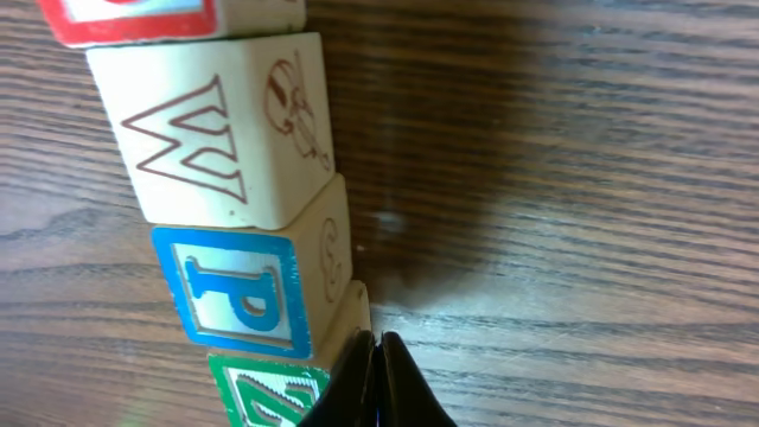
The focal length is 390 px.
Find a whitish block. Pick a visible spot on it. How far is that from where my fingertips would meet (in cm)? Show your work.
Where the fingertips would meet: pixel (375, 353), depth ≈ 9.5 cm
Whitish block: pixel (217, 107), depth ≈ 5.8 cm
Ahead = object depth − fingertip depth = 5.8 − 9.5 = -3.7 cm
Right of the fingertips ≈ -2.4 cm
Down from the fingertips ≈ -5.1 cm
Total distance = √(ahead² + right² + down²) = √((-3.7)² + (-2.4)² + (-5.1)²) = 6.7 cm
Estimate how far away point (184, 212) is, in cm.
6.8
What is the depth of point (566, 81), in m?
0.073
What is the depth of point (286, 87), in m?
0.064
